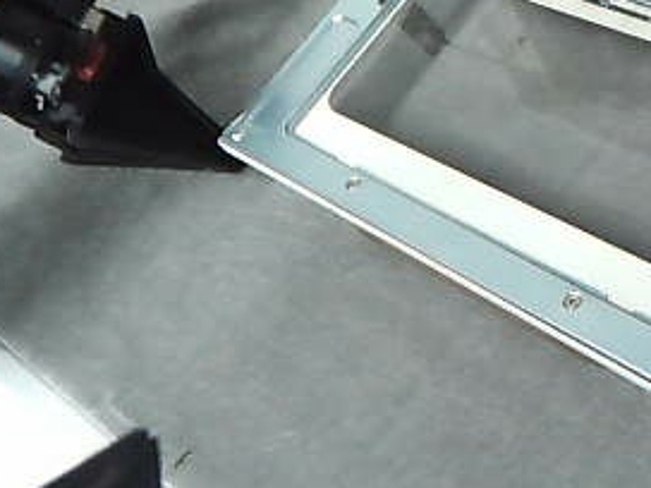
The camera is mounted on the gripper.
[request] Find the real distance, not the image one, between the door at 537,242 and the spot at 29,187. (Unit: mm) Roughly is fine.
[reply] Around 328 mm.
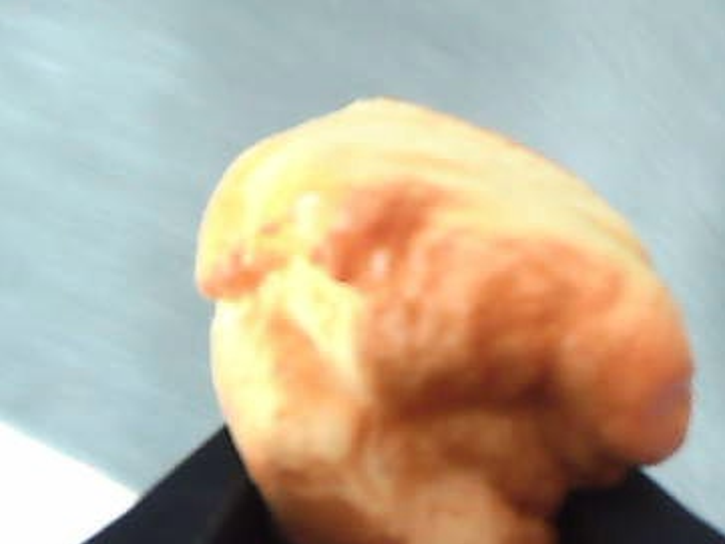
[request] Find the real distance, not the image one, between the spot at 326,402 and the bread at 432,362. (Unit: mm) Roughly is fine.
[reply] Around 10 mm.
